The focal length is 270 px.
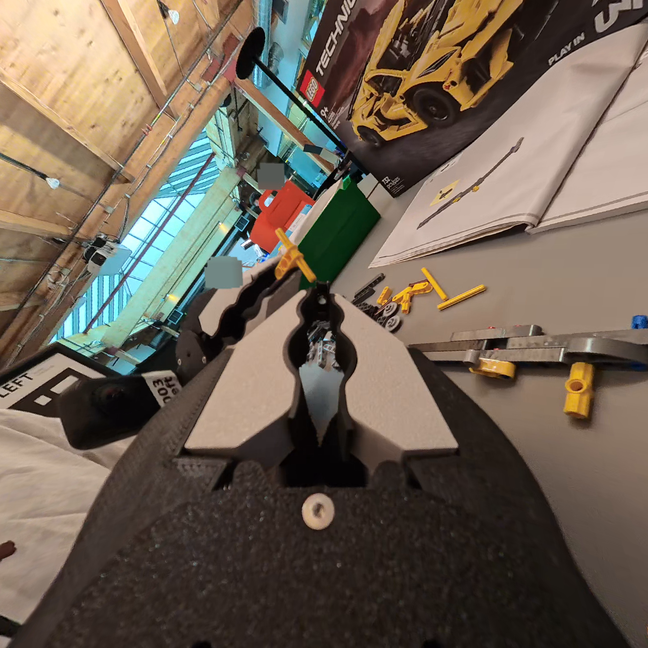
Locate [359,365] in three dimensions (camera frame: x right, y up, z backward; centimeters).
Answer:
(1.1, -1.3, -8.8)

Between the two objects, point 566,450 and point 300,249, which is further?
point 300,249

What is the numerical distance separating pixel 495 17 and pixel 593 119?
0.190 m

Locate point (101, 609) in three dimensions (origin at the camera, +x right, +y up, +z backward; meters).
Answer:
(-0.032, -0.041, -0.039)

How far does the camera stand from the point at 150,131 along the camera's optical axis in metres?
4.145

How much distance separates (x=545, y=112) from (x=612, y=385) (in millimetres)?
256

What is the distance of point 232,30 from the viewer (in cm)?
422.9

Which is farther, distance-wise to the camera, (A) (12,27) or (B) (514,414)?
(A) (12,27)

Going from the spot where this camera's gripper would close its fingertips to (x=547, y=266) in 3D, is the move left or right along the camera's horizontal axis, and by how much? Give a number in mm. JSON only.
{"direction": "right", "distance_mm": 142}

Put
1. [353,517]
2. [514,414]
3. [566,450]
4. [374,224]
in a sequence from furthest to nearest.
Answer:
[374,224] → [514,414] → [566,450] → [353,517]

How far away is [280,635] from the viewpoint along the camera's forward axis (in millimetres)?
37

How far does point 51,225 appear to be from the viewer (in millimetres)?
3669

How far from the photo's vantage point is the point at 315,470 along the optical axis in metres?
0.220

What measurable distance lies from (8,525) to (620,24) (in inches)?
26.35

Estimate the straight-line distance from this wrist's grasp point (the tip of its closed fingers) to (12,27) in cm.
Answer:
408.6

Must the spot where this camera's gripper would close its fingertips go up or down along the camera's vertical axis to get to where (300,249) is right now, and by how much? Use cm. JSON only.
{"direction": "up", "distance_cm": 12.9}

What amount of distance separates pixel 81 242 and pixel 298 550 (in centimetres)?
572.6

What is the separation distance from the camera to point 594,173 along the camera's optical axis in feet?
0.586

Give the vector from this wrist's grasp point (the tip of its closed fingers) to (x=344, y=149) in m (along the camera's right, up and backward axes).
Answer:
(0.199, 1.679, -2.485)

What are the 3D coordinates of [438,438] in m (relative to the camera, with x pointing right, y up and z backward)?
(0.028, -0.028, -0.066)

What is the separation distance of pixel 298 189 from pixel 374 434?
1565mm

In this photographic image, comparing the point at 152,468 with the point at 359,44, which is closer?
the point at 152,468

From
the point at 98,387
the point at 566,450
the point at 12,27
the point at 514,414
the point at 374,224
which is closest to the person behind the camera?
the point at 566,450

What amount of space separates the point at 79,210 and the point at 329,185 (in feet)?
14.946

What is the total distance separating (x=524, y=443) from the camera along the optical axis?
126 millimetres

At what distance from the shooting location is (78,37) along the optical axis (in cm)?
270.6

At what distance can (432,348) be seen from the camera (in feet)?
0.662
